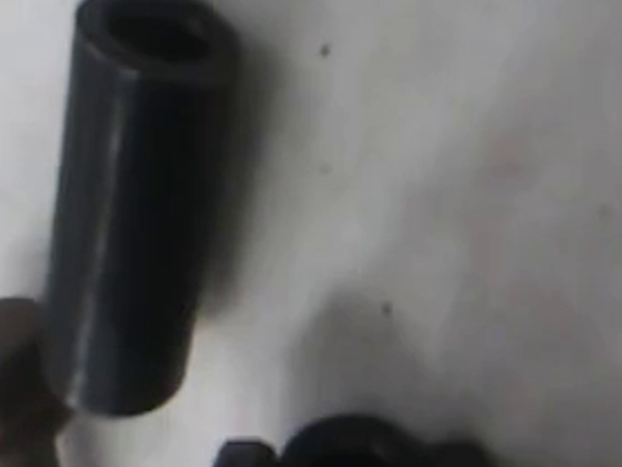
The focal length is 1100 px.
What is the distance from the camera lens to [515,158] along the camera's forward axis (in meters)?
0.096

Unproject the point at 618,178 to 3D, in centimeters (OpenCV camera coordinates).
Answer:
(2.6, -0.5, 9.3)

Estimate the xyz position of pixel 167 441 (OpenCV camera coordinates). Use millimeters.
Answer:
(-16, 24, 129)

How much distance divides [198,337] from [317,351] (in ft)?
0.048

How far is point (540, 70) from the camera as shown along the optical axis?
0.301ft

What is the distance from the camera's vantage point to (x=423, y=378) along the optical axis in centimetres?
11.0

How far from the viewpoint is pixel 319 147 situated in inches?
4.10

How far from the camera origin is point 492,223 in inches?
3.92

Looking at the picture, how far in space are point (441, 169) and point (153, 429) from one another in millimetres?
51

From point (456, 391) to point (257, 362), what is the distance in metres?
0.022

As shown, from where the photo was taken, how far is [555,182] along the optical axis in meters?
0.095

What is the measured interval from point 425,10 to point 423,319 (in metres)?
0.030

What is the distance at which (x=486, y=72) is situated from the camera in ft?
0.308

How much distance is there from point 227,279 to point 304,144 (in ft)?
0.062

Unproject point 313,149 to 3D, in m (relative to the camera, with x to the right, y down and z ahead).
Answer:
(0.000, -0.008, 0.105)

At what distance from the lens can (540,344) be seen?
10.2 centimetres

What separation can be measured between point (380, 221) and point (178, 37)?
0.025 m

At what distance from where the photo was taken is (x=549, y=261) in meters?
0.099
